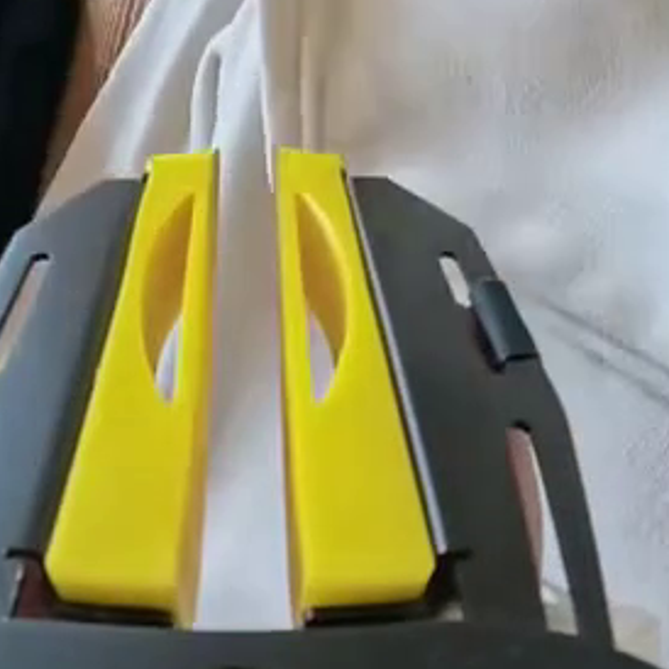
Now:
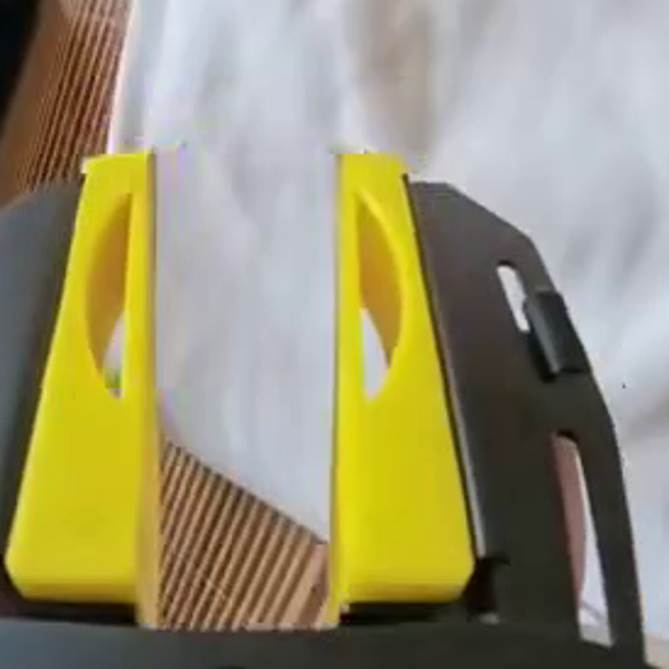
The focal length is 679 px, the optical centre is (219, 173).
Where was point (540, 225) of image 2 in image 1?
hidden
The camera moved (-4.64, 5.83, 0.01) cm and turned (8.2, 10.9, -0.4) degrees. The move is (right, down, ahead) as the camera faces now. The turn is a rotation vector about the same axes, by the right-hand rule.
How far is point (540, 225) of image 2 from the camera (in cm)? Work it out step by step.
Same point in image 1: hidden, so can't triangulate
Depth ≈ 17.8 cm
